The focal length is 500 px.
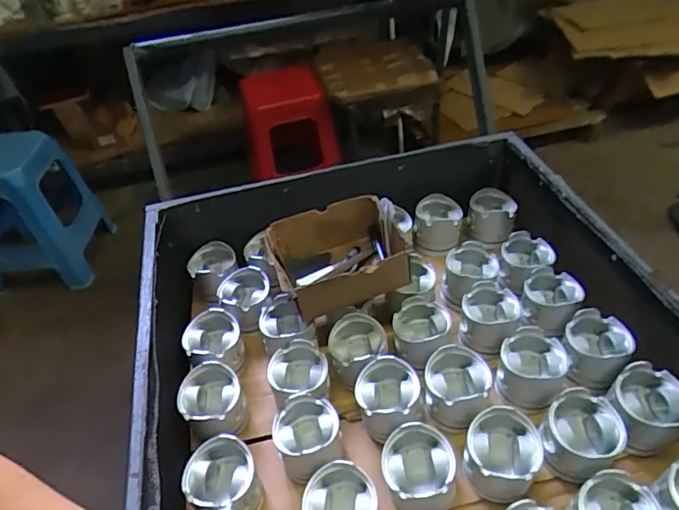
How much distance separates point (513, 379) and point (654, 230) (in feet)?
4.460

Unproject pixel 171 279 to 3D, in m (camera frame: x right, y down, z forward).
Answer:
(-0.314, 0.045, 0.939)

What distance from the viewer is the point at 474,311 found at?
2.747ft

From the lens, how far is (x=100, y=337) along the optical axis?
1.642m

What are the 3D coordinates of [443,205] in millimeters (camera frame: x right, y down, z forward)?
(217, -103, 1050)

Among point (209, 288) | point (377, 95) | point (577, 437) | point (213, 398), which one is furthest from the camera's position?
point (377, 95)

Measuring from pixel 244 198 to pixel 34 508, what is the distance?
2.224ft

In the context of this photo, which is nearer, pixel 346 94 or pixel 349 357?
pixel 349 357

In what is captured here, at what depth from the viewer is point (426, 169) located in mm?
1022

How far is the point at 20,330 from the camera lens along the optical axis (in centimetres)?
174.5

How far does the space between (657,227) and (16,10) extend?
2.317 meters

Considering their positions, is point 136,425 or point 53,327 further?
point 53,327

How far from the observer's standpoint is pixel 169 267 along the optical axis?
36.95 inches

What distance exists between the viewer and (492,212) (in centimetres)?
100.1

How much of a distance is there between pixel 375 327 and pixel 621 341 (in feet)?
1.212

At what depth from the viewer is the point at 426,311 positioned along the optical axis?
2.762 ft

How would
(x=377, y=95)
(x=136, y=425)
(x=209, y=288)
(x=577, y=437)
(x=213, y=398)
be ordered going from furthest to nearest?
(x=377, y=95) → (x=209, y=288) → (x=213, y=398) → (x=577, y=437) → (x=136, y=425)

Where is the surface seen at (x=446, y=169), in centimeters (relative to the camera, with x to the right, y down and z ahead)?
(21.9, -17.5, 102.8)

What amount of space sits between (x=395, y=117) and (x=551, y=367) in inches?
48.10

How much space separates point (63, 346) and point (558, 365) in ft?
5.184

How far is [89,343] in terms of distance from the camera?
1.659 metres

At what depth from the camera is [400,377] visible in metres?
0.766
